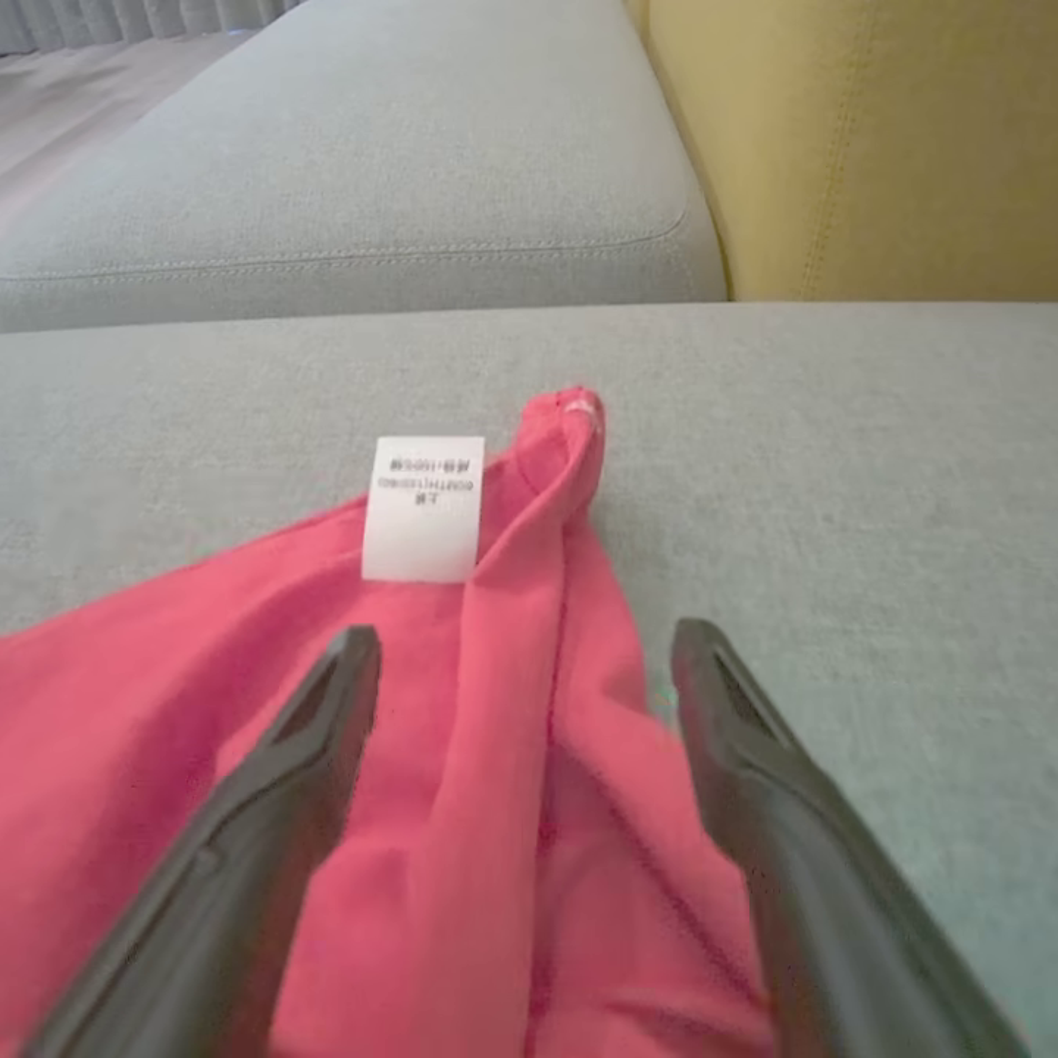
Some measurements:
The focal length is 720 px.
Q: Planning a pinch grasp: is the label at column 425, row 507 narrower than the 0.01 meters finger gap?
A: No.
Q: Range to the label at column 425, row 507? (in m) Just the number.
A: 0.161
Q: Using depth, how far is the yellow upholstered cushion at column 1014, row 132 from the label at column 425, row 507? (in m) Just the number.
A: 0.392
